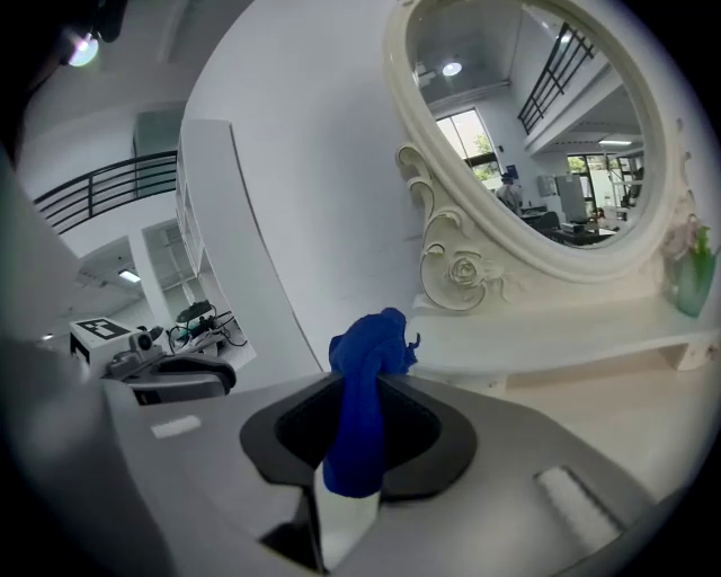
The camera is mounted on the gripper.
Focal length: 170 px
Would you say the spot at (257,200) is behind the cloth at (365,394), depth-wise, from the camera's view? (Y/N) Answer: Y
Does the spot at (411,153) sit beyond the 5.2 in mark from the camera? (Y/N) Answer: Y
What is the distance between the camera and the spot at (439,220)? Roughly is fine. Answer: 26 cm
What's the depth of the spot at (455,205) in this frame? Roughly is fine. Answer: 24 cm
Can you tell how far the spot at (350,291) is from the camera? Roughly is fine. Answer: 52 cm
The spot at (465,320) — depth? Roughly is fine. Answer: 29 cm
